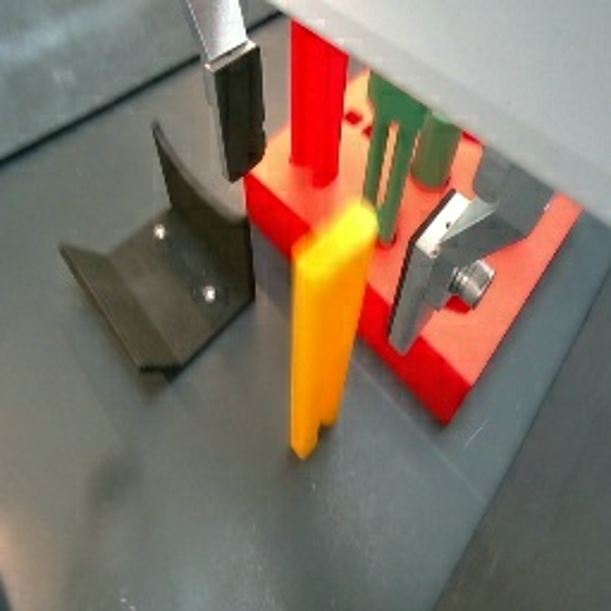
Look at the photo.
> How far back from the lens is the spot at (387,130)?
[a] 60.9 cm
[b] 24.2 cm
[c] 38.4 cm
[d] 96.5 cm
[b]
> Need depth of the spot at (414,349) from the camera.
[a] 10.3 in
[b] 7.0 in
[a]
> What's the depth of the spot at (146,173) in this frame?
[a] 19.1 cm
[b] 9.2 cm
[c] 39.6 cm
[c]
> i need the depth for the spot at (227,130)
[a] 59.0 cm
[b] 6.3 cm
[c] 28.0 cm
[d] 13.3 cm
[d]
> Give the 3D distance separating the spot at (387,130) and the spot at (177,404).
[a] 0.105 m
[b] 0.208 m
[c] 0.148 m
[b]
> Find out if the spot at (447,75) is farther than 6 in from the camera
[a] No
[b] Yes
[a]
